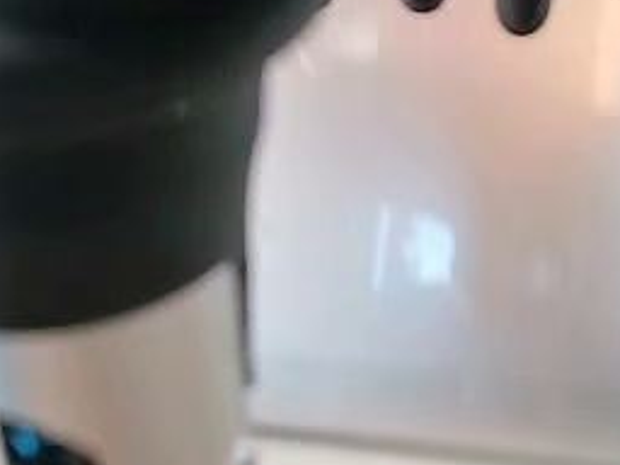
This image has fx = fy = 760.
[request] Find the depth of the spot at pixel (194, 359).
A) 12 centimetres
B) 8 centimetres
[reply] B) 8 centimetres
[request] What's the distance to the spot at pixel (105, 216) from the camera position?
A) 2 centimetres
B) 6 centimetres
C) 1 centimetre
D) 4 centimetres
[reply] B) 6 centimetres
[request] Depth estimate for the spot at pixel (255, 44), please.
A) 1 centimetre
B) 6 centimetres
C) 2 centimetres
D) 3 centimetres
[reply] B) 6 centimetres
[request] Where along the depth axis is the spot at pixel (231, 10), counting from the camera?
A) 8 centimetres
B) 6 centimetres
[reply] B) 6 centimetres
